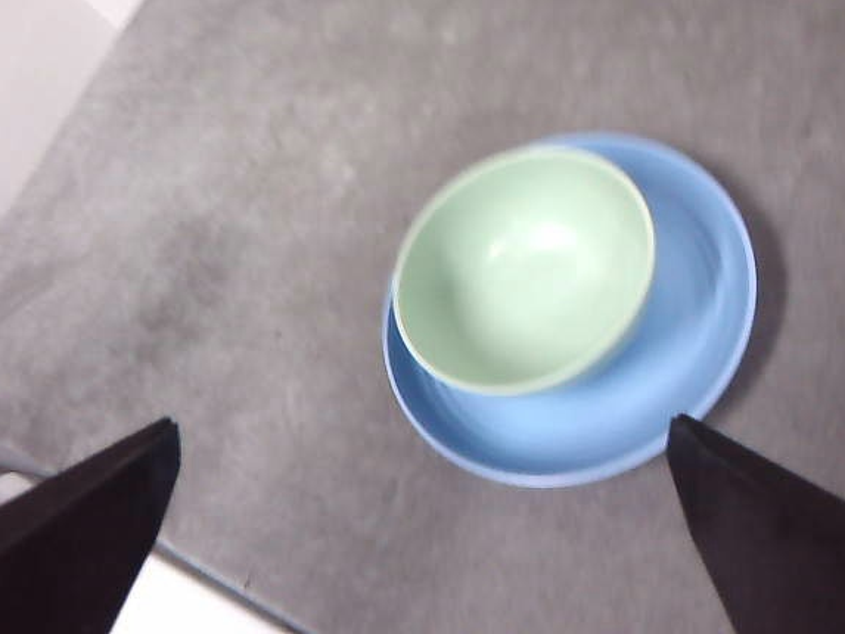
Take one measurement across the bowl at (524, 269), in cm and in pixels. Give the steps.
Real size ≈ 13.3 cm
Edges: (400, 334), (648, 210)
Apparent size = √((648 - 400)² + (334 - 210)²) = 277 px
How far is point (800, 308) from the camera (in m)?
0.313
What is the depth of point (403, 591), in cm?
34.3
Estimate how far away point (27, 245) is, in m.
0.690
